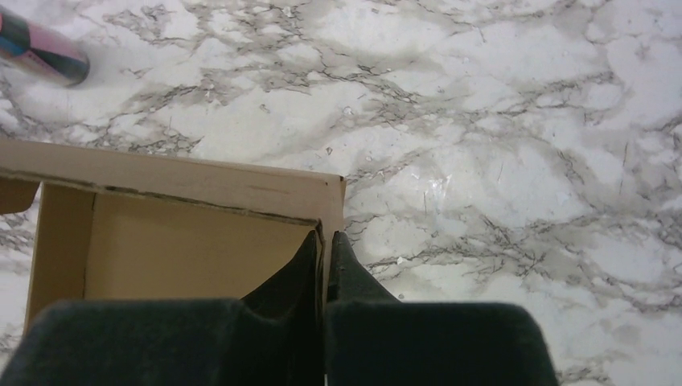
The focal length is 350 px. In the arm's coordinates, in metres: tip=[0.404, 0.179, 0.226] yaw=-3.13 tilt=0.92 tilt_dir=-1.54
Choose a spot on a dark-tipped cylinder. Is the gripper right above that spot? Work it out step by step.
Dark-tipped cylinder: pixel (36, 50)
Going straight down, the gripper lands at: (345, 222)
Offset right in the image ≈ -0.266 m
Offset up in the image ≈ 0.154 m
Image right, in the arm's axes = (cos(yaw), sin(yaw)) = (cos(-3.13), sin(-3.13)) = (-1.000, -0.012)
Image up, in the arm's axes = (-sin(yaw), cos(yaw)) = (0.012, -1.000)
Move = offset right × image right + offset up × image up = -0.266 × (-1.000, -0.012) + 0.154 × (0.012, -1.000) = (0.268, -0.151) m
Goal = tip + move = (0.404, 0.179) + (0.268, -0.151) = (0.672, 0.028) m
Distance to move = √(0.268² + (-0.151)²) = 0.308 m
Lined up (within 0.02 m)? 0.308 ≥ 0.02, so no
